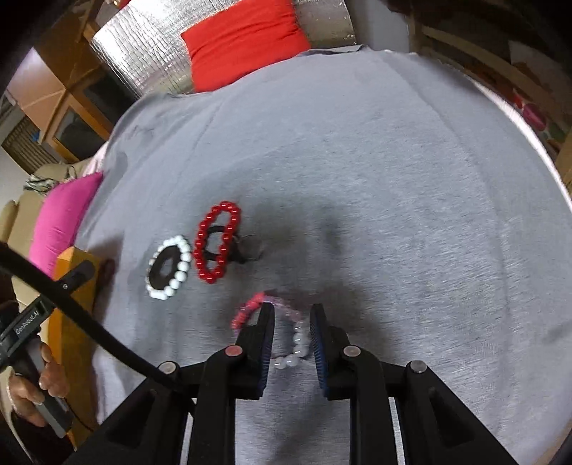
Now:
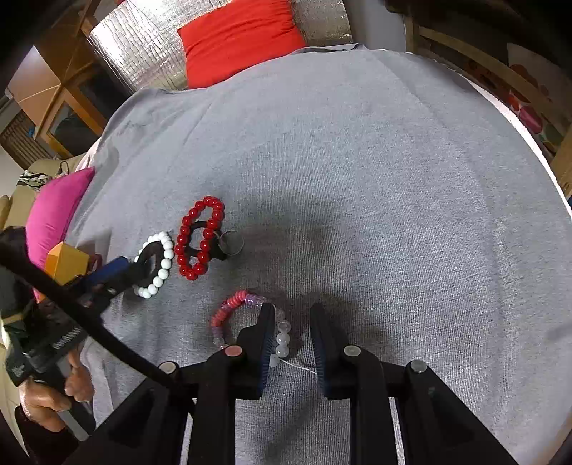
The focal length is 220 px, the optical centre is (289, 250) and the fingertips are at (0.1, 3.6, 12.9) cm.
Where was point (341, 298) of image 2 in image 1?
[357, 299]
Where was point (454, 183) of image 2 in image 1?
[462, 186]
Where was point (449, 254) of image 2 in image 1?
[459, 255]
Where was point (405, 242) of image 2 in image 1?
[417, 244]
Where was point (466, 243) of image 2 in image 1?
[475, 244]
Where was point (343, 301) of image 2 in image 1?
[359, 301]
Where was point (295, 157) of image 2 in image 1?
[310, 162]
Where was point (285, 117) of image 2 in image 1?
[296, 121]
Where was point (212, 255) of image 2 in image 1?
[231, 259]
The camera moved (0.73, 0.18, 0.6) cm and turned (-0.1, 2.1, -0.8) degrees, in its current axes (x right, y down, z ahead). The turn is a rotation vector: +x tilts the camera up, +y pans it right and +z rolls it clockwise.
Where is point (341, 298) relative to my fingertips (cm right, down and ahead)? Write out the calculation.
Same point in image 1: (357, 299)
Lens distortion: small
Corrected for the turn = (357, 299) rotated by (0.1, -2.1, 0.8) degrees = (348, 299)
Parallax in x = 348 - 341 = 7 px, too small to triangulate
Depth ≈ 12.9 cm
Right of the camera ≈ 3.2 cm
Down from the camera ≈ 2.9 cm
From the fingertips = (right, down, depth) - fingertips = (3.2, 2.9, 12.9) - (0.1, 3.6, 12.9) = (3.1, -0.7, 0.0) cm
Between the fingers? maybe
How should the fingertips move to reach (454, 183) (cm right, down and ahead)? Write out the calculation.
Same point in image 1: (462, 186)
Lens distortion: too large to triangulate
Depth ≈ 13.5 cm
Right of the camera ≈ 13.4 cm
Down from the camera ≈ -5.4 cm
From the fingertips = (right, down, depth) - fingertips = (13.4, -5.4, 13.5) - (0.1, 3.6, 12.9) = (13.3, -9.0, 0.6) cm
Between the fingers? no
